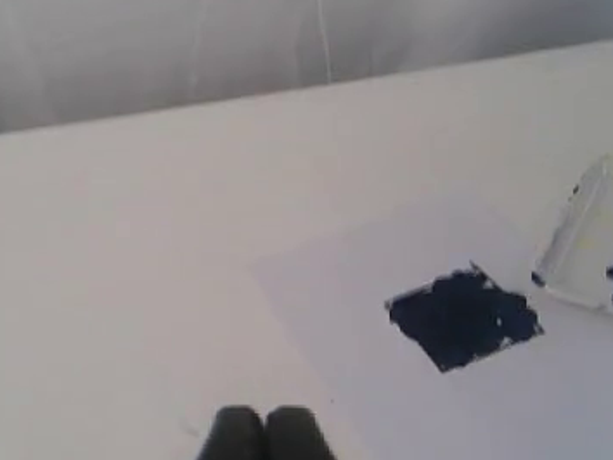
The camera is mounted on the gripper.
### Estimate the distance from the camera to the drawn square @ <466, 317>.
Approx. 24.3 inches

### The white paper sheet @ <534, 428> and point <219, 168>: distance?
Approx. 15.7 inches

### The white paper sheet @ <534, 428> — depth?
Approx. 21.0 inches

### Give the 3D distance separating the drawn square @ <466, 317> and point <452, 329>.
Approx. 0.6 inches

### Which is at less depth: point <606, 434> or point <461, 241>?
Point <606, 434>

### Point <97, 251> farther than point <452, 329> by?
Approx. 4.3 inches

### Depth-wise, point <341, 159> or point <165, 59>: which comes first?
Point <341, 159>

### From this vantage point, how far off is point <219, 168>?
Approx. 31.9 inches

